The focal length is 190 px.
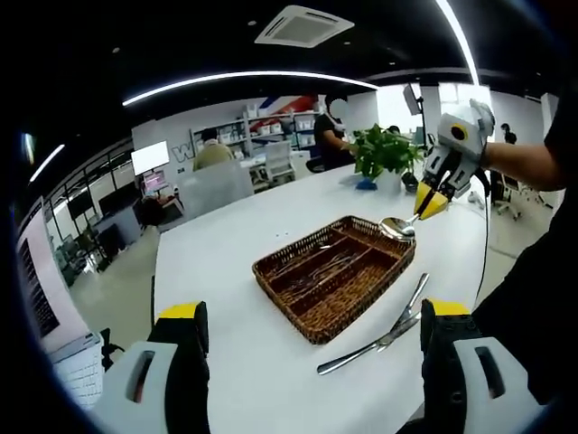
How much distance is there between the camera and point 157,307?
0.375 m

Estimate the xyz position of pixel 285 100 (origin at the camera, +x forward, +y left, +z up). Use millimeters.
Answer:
(4978, 675, 3730)

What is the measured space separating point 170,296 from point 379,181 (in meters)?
0.998

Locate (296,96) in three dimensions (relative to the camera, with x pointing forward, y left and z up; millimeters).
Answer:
(5070, 353, 3977)

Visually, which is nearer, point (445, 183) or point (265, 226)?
point (445, 183)

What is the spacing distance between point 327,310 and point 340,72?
5.699 metres

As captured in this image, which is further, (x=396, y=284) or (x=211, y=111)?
(x=211, y=111)

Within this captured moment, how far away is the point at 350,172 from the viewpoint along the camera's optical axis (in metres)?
1.347

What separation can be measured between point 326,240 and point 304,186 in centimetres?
65.5

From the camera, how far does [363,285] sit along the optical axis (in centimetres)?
39.4

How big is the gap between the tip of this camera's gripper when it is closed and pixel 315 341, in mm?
219

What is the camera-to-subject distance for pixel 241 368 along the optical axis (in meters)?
0.249

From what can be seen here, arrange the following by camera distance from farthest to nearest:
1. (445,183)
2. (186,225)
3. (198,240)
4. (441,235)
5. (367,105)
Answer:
1. (367,105)
2. (186,225)
3. (198,240)
4. (441,235)
5. (445,183)

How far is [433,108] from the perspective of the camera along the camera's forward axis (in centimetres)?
357.2

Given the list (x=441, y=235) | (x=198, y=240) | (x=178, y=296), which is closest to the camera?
(x=178, y=296)

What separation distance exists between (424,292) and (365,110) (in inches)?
252.33

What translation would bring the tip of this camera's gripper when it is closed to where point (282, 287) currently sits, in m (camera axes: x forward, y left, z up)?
(0.291, 0.056, -0.098)

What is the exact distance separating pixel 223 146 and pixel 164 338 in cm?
240.9

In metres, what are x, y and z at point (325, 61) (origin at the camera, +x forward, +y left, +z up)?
(3.376, -0.426, 3.861)

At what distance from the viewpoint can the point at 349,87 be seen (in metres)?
5.103

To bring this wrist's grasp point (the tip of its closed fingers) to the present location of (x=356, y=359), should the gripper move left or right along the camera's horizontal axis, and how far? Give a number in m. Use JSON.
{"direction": "right", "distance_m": 0.082}

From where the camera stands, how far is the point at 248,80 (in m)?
3.718

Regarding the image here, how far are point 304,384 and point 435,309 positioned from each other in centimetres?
26.2

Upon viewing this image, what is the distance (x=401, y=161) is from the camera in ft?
2.296

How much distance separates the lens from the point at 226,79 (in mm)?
3322

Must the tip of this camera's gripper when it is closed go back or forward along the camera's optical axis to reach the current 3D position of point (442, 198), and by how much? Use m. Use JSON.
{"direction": "forward", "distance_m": 0.089}

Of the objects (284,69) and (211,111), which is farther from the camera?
(211,111)
